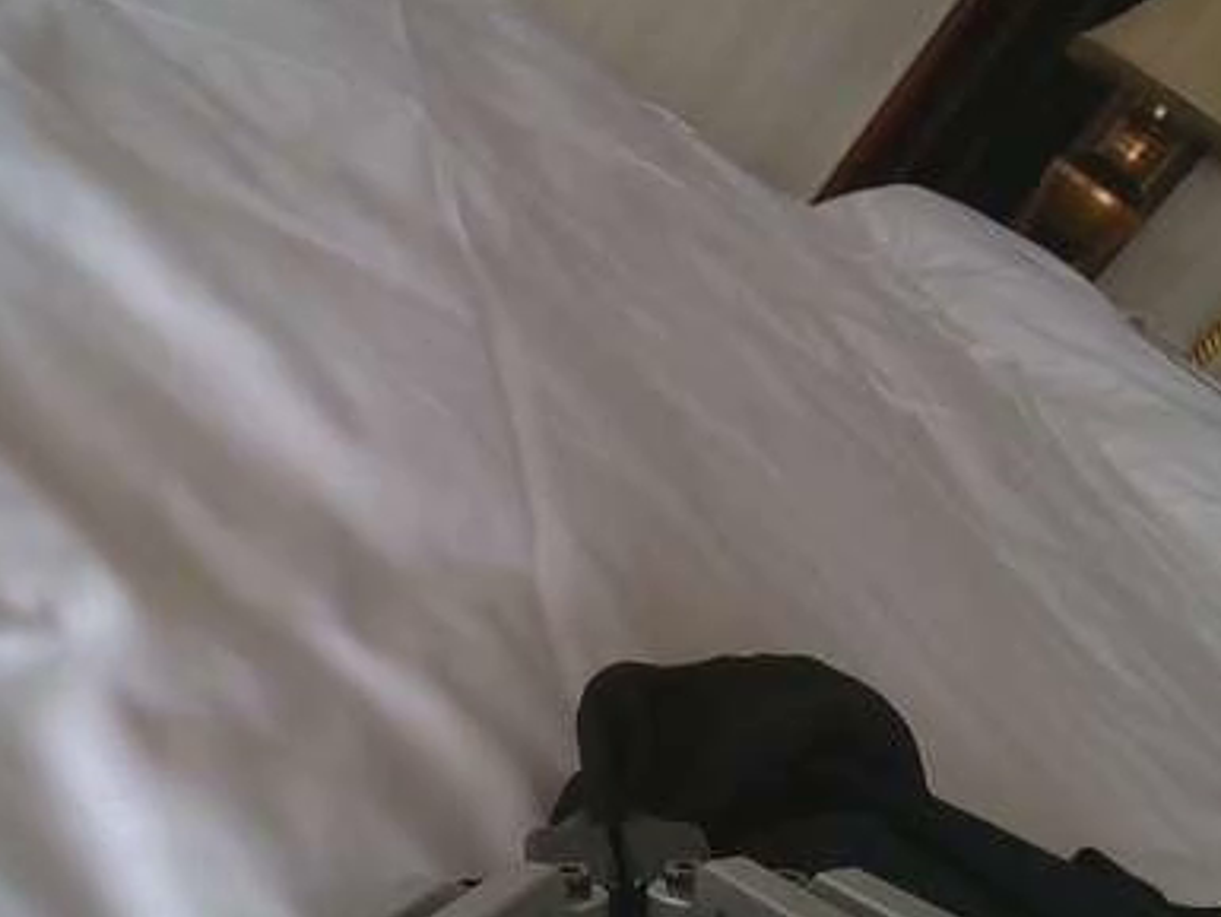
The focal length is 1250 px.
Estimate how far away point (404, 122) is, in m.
0.65
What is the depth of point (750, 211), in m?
1.14
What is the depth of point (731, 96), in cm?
352.0
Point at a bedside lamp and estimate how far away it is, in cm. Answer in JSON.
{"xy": [1206, 58], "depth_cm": 221.9}
